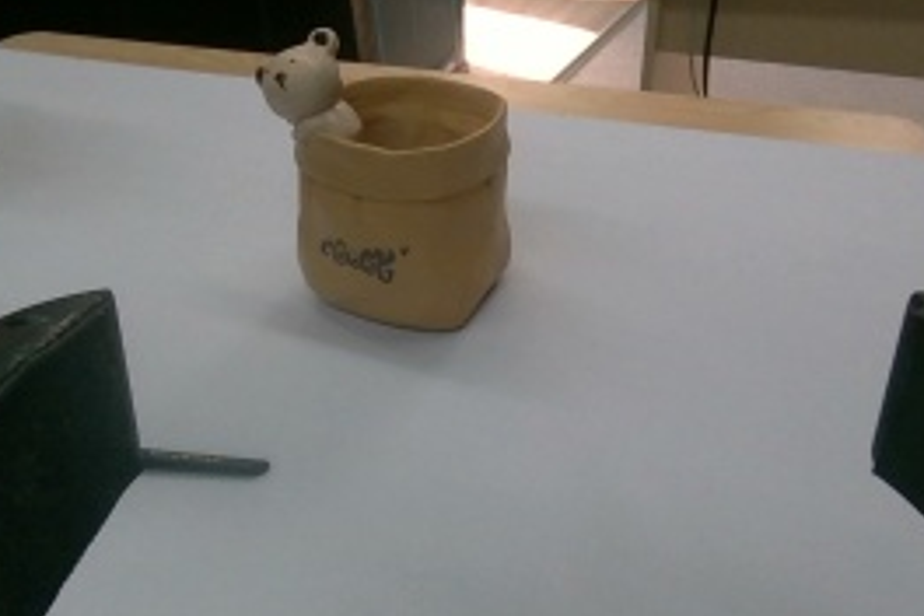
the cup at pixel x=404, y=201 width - 3.0 inches.
